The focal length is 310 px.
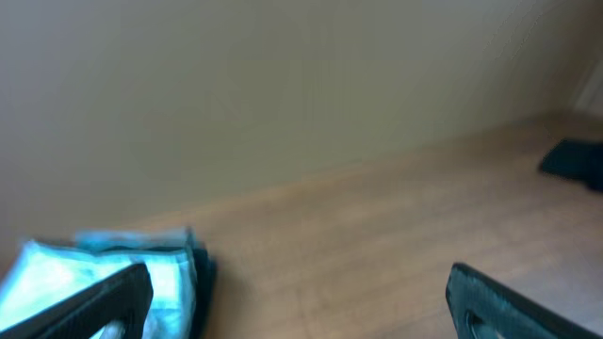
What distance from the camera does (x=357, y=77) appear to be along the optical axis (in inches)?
24.34

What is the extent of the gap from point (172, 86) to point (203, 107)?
0.207ft

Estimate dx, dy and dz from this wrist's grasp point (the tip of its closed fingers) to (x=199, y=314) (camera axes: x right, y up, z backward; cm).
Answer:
(-13.5, -15.5, -30.5)

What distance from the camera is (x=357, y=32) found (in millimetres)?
568

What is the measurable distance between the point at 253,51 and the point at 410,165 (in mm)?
438

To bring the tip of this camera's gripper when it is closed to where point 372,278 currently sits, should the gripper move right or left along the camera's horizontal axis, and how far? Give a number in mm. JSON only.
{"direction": "right", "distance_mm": 113}

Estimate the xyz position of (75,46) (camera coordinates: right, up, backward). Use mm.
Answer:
(-336, 184, -448)

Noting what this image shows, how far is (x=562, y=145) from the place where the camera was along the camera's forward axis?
72.1 centimetres

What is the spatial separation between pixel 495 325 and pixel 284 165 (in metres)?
0.614

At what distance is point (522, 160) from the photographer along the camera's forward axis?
0.703m

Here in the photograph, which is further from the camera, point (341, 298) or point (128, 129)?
point (128, 129)

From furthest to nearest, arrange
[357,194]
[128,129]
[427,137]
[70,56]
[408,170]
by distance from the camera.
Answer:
1. [427,137]
2. [408,170]
3. [357,194]
4. [128,129]
5. [70,56]

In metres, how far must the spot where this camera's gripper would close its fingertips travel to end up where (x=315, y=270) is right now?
0.434

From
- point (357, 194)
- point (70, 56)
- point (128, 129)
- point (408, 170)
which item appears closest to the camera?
point (70, 56)

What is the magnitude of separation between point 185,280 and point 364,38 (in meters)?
0.509

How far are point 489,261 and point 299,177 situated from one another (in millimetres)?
401

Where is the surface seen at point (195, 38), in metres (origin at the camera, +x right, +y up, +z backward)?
(-0.173, 0.214, -0.491)

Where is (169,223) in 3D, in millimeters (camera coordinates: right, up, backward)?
(-278, -110, -635)

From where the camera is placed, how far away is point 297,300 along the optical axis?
1.528 ft

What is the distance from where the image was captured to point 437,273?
0.482 meters

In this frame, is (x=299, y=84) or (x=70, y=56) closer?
(x=70, y=56)

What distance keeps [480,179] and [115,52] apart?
0.731 meters

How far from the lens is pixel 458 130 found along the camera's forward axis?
786 millimetres

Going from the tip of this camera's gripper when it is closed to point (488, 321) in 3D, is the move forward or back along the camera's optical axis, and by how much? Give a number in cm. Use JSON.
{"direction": "back", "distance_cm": 2.0}

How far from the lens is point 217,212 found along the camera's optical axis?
2.130ft

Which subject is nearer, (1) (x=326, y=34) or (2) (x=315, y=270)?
(2) (x=315, y=270)

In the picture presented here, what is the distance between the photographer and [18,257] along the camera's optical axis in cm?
59.1
